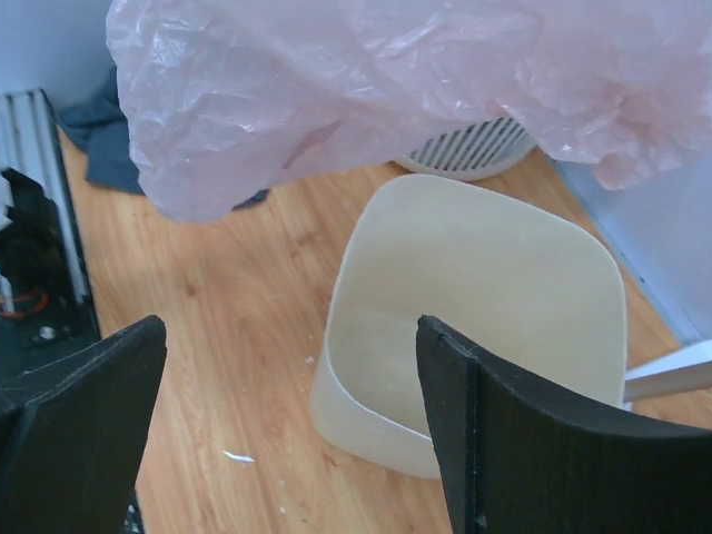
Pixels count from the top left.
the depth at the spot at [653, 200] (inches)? 27.1 inches
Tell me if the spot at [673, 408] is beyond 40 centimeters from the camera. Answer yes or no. Yes
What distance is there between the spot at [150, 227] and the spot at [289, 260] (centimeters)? 19.2 centimeters
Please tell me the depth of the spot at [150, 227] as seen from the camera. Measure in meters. 0.617 meters
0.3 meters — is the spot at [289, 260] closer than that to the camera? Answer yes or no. No
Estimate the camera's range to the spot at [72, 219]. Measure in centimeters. 60.0 centimeters
